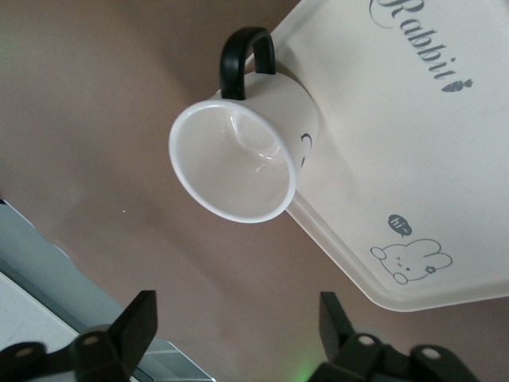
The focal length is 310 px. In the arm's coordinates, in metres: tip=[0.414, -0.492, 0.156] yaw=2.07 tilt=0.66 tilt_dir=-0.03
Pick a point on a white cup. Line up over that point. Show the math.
White cup: at (239, 163)
Going straight down, the gripper lands at: (308, 161)
Error right in the image: about -0.054 m
Error up in the image: about 0.007 m
Image right, in the arm's axes = (cos(yaw), sin(yaw)) = (cos(2.07), sin(2.07)) = (-0.479, 0.878)
Image up, in the arm's axes = (-sin(yaw), cos(yaw)) = (-0.878, -0.479)
Move = error right * image right + error up * image up = -0.054 * (-0.479, 0.878) + 0.007 * (-0.878, -0.479) = (0.020, -0.051) m
Target = tip + move = (0.414, -0.492) + (0.020, -0.051) = (0.434, -0.543) m
Length of the move = sqrt(0.020^2 + (-0.051)^2) = 0.055 m
Lined up to begin with (within 0.02 m)? 0.055 >= 0.02, so no
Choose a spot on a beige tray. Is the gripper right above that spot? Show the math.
Beige tray: at (413, 128)
Going straight down, the gripper lands at: (308, 161)
Error right in the image: about 0.077 m
Error up in the image: about 0.046 m
Image right, in the arm's axes = (cos(yaw), sin(yaw)) = (cos(2.07), sin(2.07)) = (-0.479, 0.878)
Image up, in the arm's axes = (-sin(yaw), cos(yaw)) = (-0.878, -0.479)
Move = error right * image right + error up * image up = 0.077 * (-0.479, 0.878) + 0.046 * (-0.878, -0.479) = (-0.077, 0.046) m
Target = tip + move = (0.414, -0.492) + (-0.077, 0.046) = (0.337, -0.446) m
Length of the move = sqrt((-0.077)^2 + 0.046^2) = 0.090 m
Lined up (within 0.02 m)? 0.090 >= 0.02, so no
